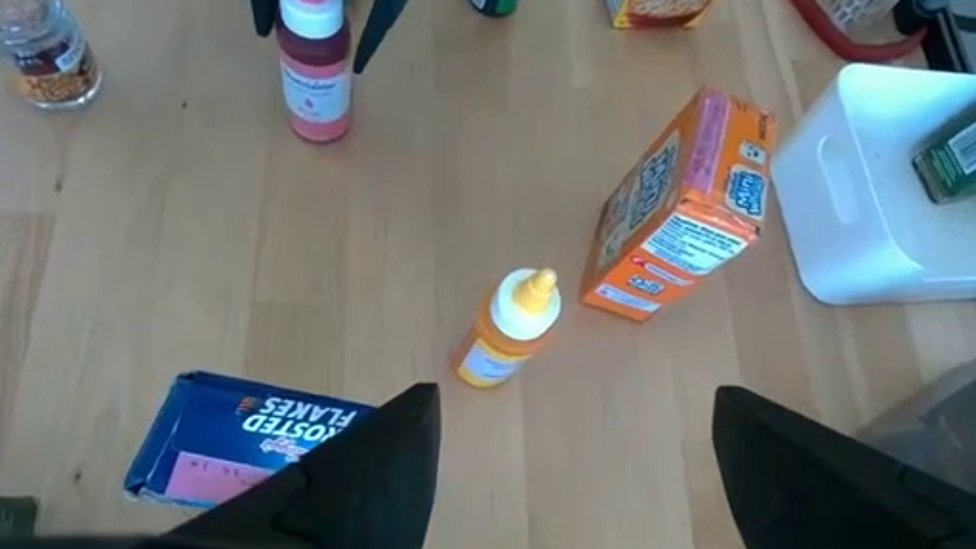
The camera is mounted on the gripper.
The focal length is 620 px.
In gripper-forward terms, how far away is the blue cereal box near (254, 443) from the tips? No need to be exact. Approximately 62 millimeters.
By how much should the gripper move forward to bring its tips level with the small yellow bottle near (511, 330)? No need to be exact. Around 139 millimeters to go.
Sideways distance, fingertips to the blue cereal box near (254, 443)? No need to be exact. Looks like 91 millimeters to the left.
How much lateral travel brings the tool tip in line with the small yellow bottle near (511, 330)? No need to be exact. 16 millimeters to the left, approximately.
Would you say the end effector should go up or down, in its camera view, to point directly at the blue cereal box near (254, 443)? Down from the camera's view.
